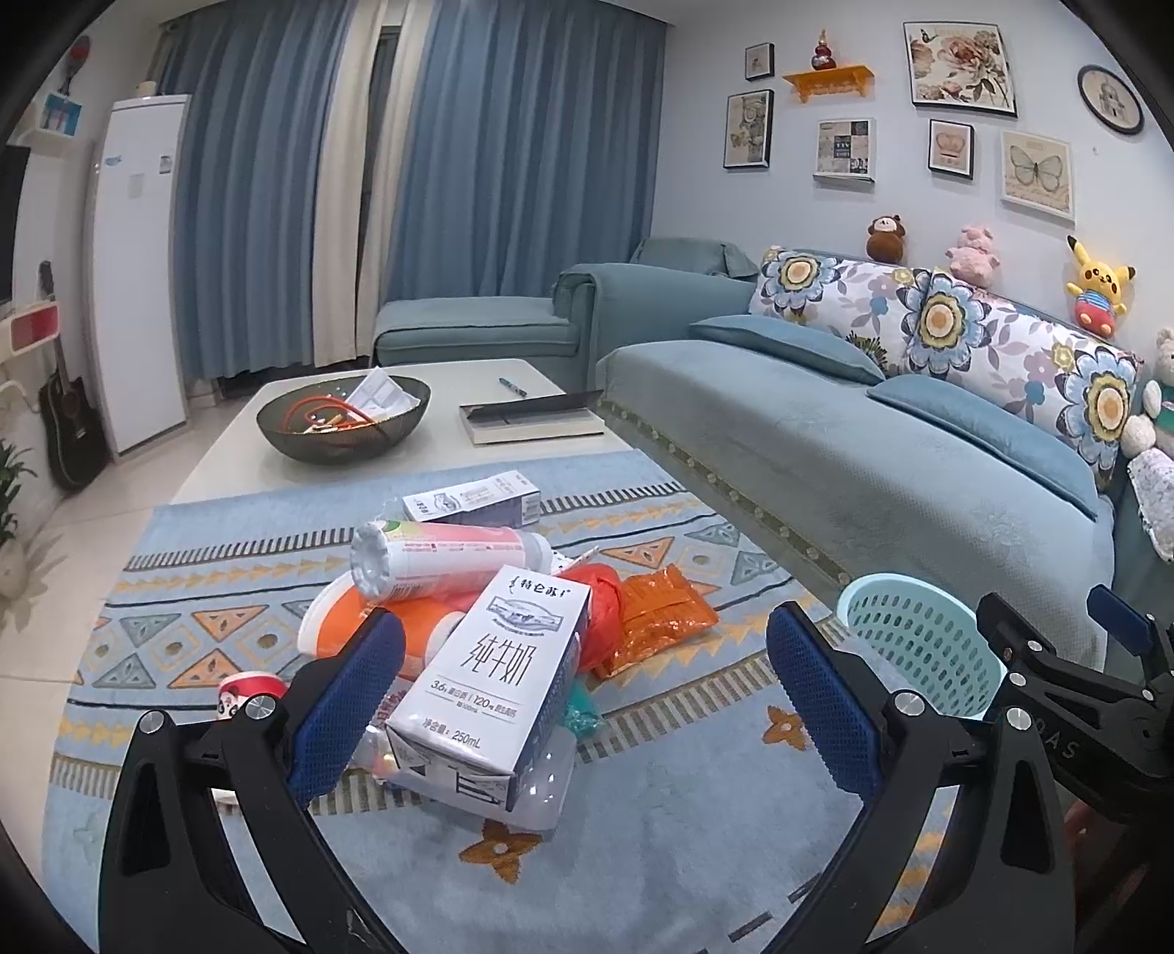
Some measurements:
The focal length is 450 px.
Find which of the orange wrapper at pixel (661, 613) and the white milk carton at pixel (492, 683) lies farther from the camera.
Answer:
orange wrapper
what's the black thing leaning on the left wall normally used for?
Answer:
playing music
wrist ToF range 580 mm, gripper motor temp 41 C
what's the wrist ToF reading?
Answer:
580 mm
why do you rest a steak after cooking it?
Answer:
Resting lets the juices redistribute so less runs out when you cut it.
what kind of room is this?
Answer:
It looks like a living room with a sofa and a low table.
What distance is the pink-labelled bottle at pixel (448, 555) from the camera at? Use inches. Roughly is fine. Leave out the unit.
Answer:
11
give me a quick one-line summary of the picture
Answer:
A two-jawed gripper faces a pile of empty-looking packaging on a blue patterned cloth, with a sofa, curtains and wall pictures behind.
